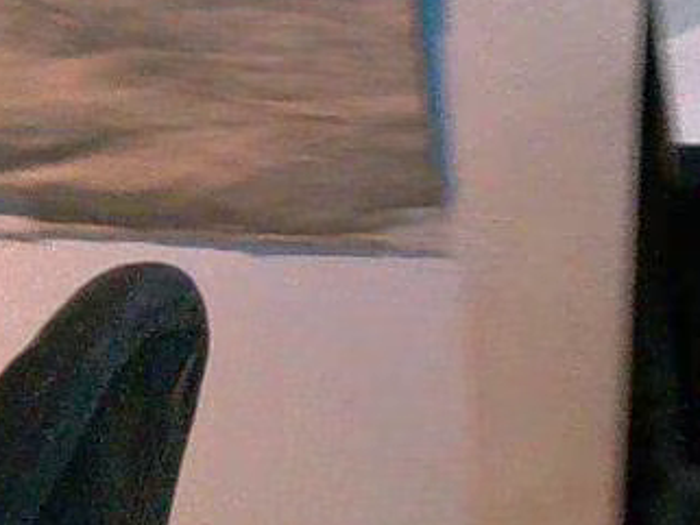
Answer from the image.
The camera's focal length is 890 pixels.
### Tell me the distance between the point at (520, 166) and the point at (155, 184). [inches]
8.6in

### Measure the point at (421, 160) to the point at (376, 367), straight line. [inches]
5.9in

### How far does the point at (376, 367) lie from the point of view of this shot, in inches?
21.8in

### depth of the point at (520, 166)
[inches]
18.0in

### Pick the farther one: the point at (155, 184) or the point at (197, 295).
The point at (155, 184)

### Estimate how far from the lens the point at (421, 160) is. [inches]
18.5in

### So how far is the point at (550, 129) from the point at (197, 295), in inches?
14.5in

